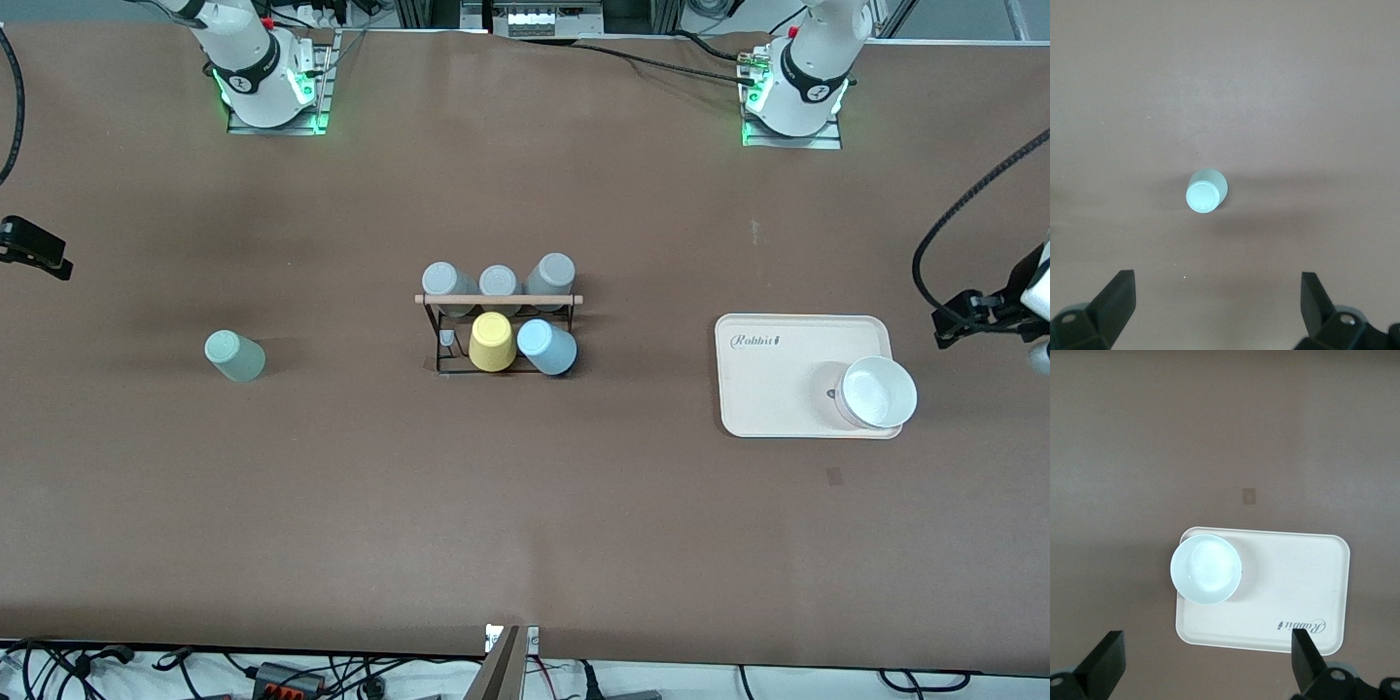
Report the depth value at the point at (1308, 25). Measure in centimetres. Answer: It's about 50 cm away.
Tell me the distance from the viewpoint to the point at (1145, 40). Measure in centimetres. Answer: Depth: 52 cm.
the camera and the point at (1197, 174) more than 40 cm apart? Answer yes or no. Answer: yes
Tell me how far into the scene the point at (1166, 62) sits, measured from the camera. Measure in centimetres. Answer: Close to 52 cm.
